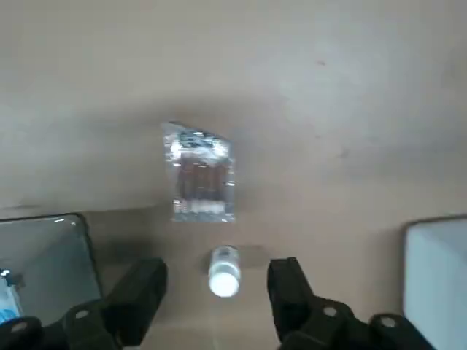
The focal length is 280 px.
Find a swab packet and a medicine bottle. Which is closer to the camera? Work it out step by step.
Swab packet: pixel (198, 179), depth ≈ 32.9 cm
Medicine bottle: pixel (223, 271), depth ≈ 29.9 cm
Compare the depths: 29.9 < 32.9
Closer: medicine bottle
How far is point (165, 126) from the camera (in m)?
0.31
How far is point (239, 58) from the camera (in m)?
0.29
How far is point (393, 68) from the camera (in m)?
0.30
